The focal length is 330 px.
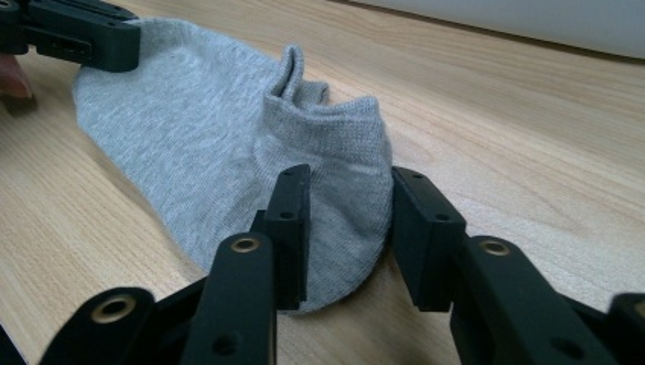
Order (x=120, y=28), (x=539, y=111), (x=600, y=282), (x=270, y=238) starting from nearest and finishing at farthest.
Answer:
(x=270, y=238) < (x=600, y=282) < (x=539, y=111) < (x=120, y=28)

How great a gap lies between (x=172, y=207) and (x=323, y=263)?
0.184 ft

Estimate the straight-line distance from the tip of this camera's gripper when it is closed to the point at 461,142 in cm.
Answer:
4.9

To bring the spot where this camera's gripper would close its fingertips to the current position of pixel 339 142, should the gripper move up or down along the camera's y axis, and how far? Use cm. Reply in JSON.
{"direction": "up", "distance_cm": 1.8}

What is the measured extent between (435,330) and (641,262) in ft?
0.200

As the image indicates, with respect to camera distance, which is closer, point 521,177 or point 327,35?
point 521,177

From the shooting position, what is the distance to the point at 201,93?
0.150 m

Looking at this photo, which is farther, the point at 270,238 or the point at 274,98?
the point at 274,98

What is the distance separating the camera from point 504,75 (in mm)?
133

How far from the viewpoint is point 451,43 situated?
0.147 metres

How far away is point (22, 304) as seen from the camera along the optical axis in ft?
0.400

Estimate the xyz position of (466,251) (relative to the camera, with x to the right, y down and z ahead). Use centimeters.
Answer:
(2.9, 1.4, 6.7)

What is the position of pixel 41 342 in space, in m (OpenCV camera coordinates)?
(-0.096, 0.055, 0.113)

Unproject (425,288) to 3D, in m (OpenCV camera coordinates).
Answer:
(0.023, 0.024, 0.073)

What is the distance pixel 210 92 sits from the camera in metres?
0.150

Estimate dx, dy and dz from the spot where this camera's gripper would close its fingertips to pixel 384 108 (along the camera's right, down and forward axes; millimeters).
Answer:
(17, -37, 23)

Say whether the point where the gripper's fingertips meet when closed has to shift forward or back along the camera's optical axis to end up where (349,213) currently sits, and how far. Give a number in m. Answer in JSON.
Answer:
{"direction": "back", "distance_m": 0.019}

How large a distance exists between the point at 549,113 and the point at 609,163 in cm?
2.6

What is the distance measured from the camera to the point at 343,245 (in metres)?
0.092

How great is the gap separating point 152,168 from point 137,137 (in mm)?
20

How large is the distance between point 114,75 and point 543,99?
0.190 metres

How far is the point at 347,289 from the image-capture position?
0.094 metres

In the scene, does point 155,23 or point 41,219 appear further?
point 155,23

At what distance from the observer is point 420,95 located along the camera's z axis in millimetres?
136

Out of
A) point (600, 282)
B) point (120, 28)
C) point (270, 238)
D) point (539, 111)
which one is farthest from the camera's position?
point (120, 28)

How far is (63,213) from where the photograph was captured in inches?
5.48

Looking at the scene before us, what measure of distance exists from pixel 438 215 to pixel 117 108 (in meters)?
0.143
